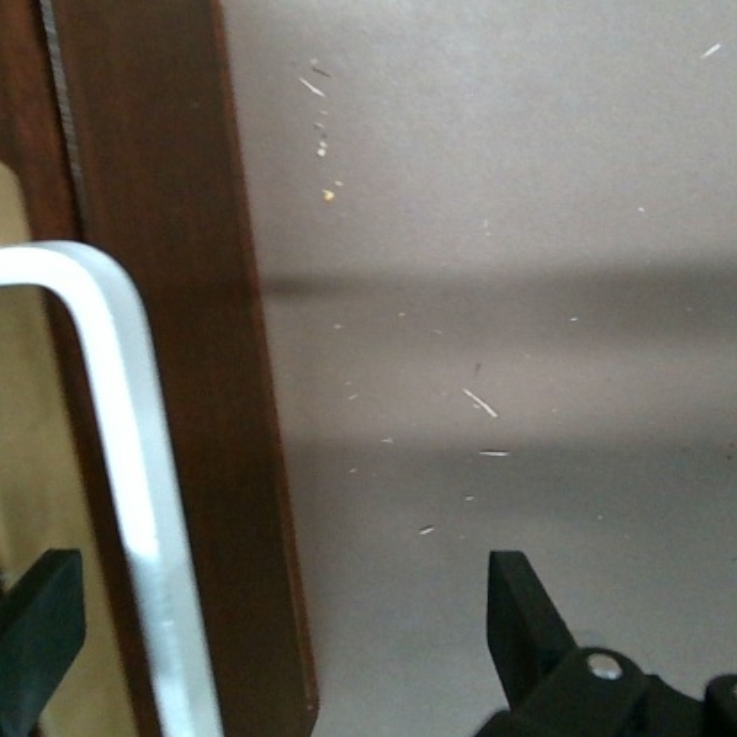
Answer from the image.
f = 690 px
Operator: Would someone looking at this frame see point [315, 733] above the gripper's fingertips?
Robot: no
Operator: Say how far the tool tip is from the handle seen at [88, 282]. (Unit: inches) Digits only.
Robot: 3.3
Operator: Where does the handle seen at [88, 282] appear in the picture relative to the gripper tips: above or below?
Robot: above
